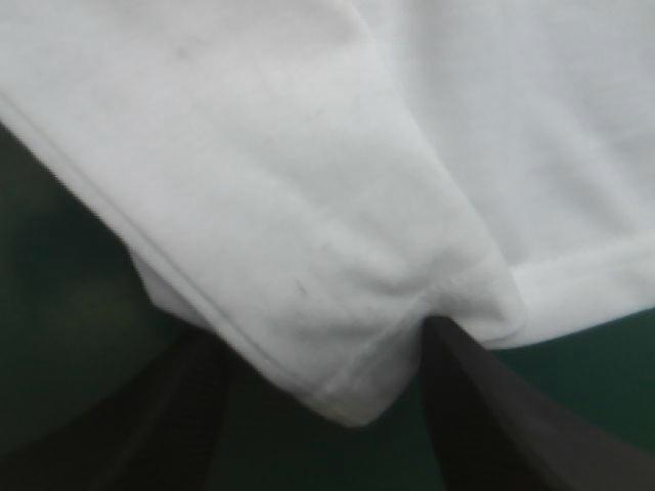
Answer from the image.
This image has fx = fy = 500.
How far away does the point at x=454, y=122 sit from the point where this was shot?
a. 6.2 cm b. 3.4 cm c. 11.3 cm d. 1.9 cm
c.
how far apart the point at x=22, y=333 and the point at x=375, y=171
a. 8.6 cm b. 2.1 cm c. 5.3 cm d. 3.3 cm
a.
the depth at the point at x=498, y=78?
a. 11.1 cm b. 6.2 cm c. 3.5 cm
a.
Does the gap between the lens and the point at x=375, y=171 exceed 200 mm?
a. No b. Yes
a.
